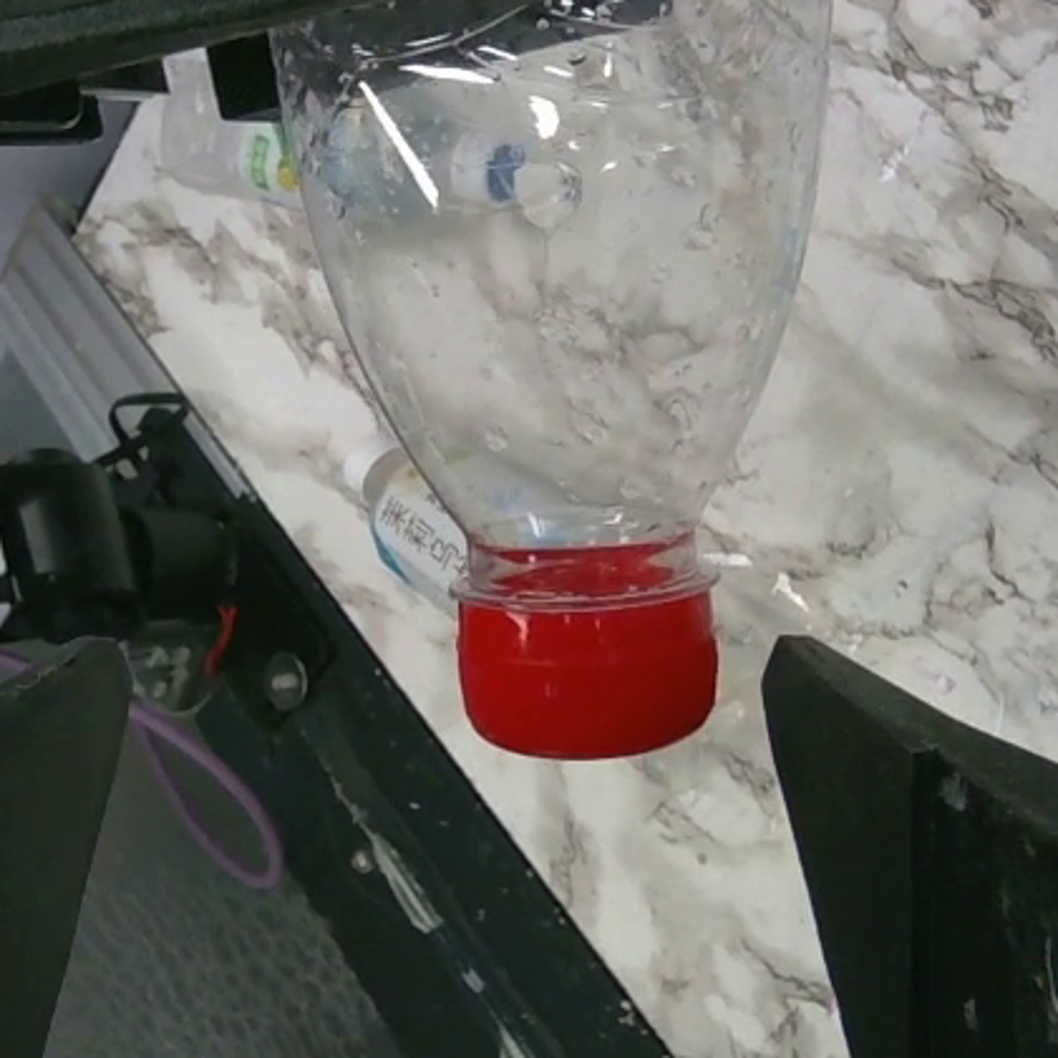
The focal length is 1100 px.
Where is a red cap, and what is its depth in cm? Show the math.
Pixel: (588, 676)
Opposite edges: (459, 656), (716, 648)
Span in pixels = sqrt((716 - 459)**2 + (656 - 648)**2) = 257 px
Actual span ~ 3.0 cm
Distance from the camera = focal length * actual span / span in pixels = 1100 * 3.0 / 257 = 12.8 cm
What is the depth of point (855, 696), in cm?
11.8
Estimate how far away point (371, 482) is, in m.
0.516
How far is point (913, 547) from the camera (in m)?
0.400
